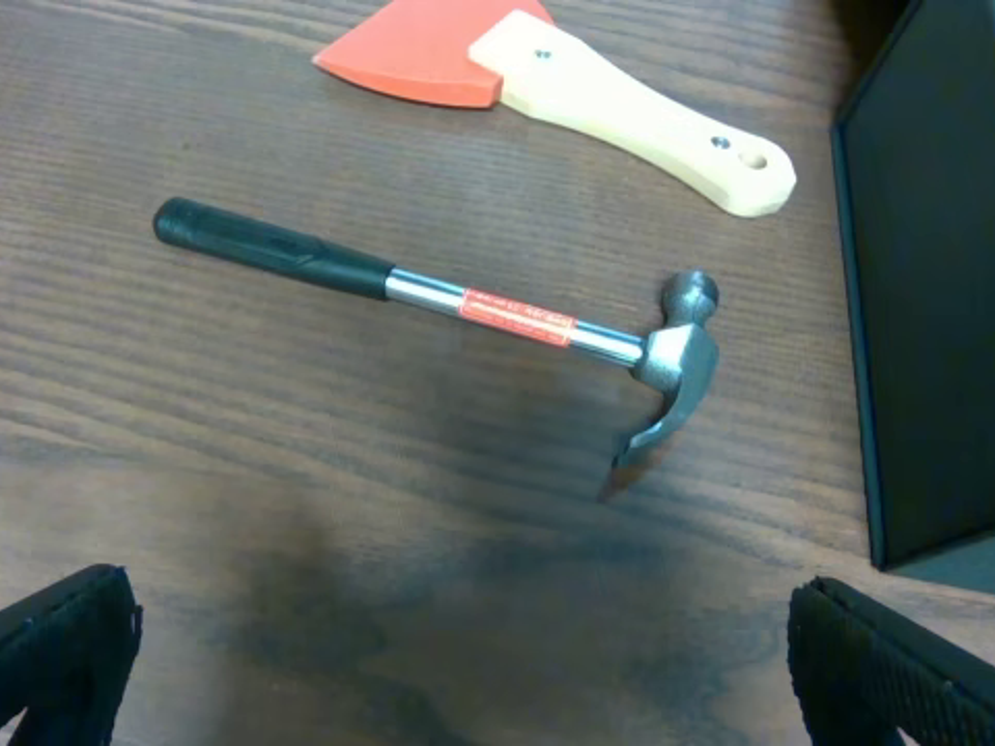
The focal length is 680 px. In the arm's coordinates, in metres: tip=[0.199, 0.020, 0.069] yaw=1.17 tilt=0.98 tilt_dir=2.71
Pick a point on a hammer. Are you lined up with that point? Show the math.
Hammer: at (672, 359)
Spot straight below the gripper: (450, 674)
Error right in the picture: about 0.063 m
Error up in the picture: about 0.083 m
Picture right, in the arm's axes = (cos(yaw), sin(yaw)) = (cos(1.17), sin(1.17)) = (0.390, 0.921)
Picture up, in the arm's axes = (-sin(yaw), cos(yaw)) = (-0.921, 0.390)
Move = error right * picture right + error up * picture up = 0.063 * (0.390, 0.921) + 0.083 * (-0.921, 0.390) = (-0.052, 0.090) m
New position = tip + move = (0.199, 0.020) + (-0.052, 0.090) = (0.147, 0.110) m
Distance to move = sqrt((-0.052)^2 + 0.090^2) = 0.104 m
Lined up (within 0.02 m)? 0.104 >= 0.02, so no
